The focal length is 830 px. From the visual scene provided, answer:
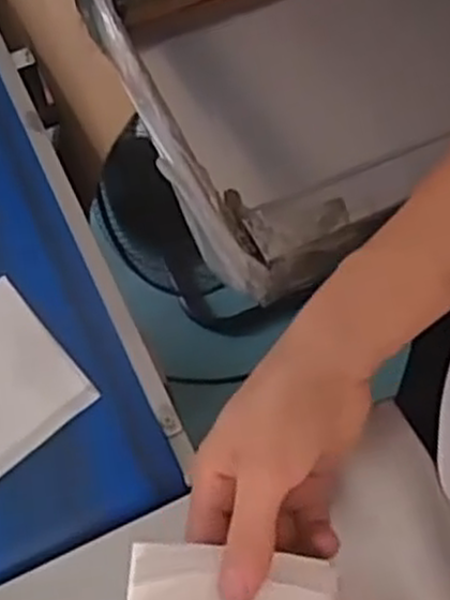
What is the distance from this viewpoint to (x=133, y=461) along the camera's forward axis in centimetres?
51.1

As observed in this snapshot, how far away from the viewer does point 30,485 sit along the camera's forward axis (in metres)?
0.505

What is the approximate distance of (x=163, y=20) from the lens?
2.102 feet

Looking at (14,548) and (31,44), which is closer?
(14,548)

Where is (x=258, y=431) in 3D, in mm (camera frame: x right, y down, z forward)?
(15, 60, 410)

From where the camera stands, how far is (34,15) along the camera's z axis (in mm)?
688

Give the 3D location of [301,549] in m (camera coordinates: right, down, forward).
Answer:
(0.037, 0.123, 0.447)

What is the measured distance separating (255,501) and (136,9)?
38.8 cm

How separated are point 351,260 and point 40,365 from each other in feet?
0.680

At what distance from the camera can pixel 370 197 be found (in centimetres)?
48.9

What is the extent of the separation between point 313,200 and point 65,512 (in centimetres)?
23.3

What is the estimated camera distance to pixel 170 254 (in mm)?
1319

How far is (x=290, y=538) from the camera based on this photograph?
1.484ft

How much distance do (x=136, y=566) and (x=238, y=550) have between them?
50mm

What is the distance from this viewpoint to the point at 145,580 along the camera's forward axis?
40.8 cm

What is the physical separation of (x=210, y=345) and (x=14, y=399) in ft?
3.111

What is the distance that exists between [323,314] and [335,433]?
0.057 m

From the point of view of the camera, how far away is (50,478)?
1.666ft

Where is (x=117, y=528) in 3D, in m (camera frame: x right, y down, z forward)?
(-0.063, 0.129, 0.496)
